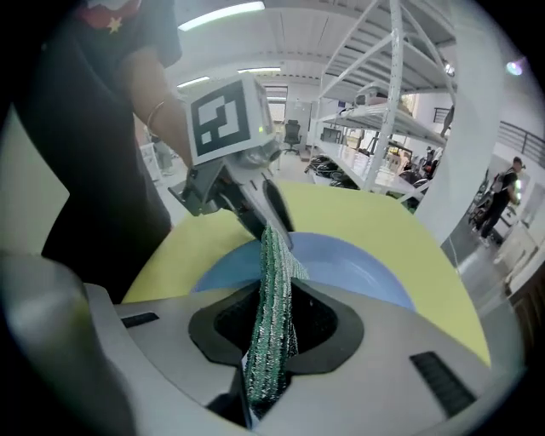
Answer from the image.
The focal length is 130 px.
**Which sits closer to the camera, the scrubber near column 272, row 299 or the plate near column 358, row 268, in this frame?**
The scrubber.

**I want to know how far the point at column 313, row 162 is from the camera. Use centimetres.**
214.0 centimetres.

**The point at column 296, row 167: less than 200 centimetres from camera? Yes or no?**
No.

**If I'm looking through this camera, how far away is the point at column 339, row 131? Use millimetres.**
4119 millimetres.

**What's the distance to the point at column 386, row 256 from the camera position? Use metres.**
0.195 metres.

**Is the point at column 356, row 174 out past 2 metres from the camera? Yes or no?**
No.

